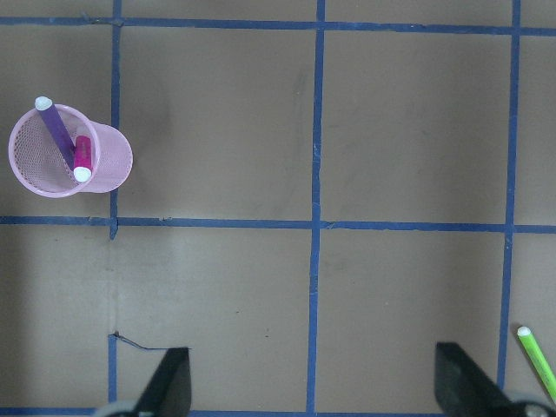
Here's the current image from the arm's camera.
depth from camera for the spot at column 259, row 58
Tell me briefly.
Roughly 485 mm.
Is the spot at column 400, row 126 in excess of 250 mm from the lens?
yes
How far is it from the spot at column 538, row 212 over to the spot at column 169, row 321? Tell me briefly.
Looks like 474 mm.
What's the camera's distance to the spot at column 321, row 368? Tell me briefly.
Roughly 502 mm from the viewpoint.
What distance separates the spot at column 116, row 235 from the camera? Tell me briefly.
Approximately 493 mm.
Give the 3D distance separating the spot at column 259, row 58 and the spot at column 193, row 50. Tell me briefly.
Roughly 80 mm.
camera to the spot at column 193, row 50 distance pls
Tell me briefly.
The spot at column 193, row 50 sits about 484 mm away.
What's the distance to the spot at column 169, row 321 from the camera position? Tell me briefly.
Around 498 mm.
